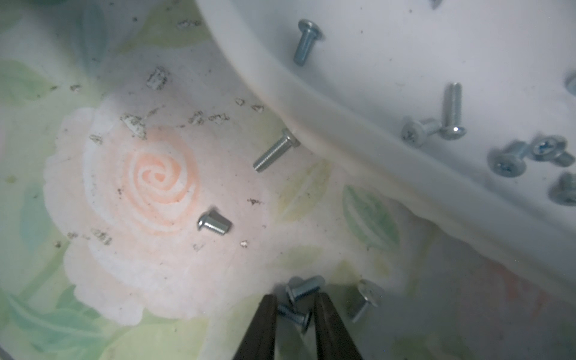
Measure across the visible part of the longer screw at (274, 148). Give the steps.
Actual size ≈ 2.4 cm
Opposite edges: (252, 164), (293, 135)
Size in the image = √((293 − 252)² + (164 − 135)²) = 50 px
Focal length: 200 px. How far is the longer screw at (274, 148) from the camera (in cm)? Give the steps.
Distance = focal length × actual size ÷ size in the image = 200 × 2.4 ÷ 50 = 9.6 cm
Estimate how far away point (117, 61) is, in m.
0.104
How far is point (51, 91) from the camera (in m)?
0.104
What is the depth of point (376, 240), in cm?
9.9
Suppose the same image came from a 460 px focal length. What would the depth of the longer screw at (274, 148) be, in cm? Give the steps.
Distance = focal length × actual size ÷ size in the image = 460 × 2.4 ÷ 50 = 22.1 cm
